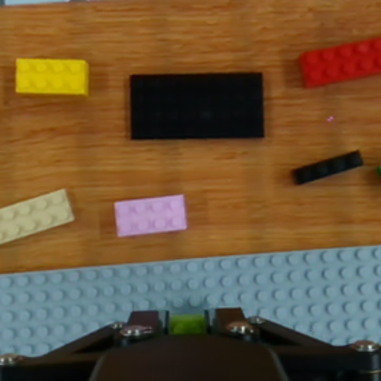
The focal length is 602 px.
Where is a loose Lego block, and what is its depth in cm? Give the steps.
Pixel: (150, 216)
Edges: (115, 219), (185, 211)
Apparent size = sqrt((185 - 115)^2 + (219 - 211)^2) = 70 px
True size ≈ 3.3 cm
Distance from the camera = focal length * true size / apparent size = 602 * 3.3 / 70 = 28.4 cm
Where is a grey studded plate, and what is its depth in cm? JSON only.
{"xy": [294, 297], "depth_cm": 28.4}
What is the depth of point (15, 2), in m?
0.302
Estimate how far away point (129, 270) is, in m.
0.285
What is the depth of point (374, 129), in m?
0.292
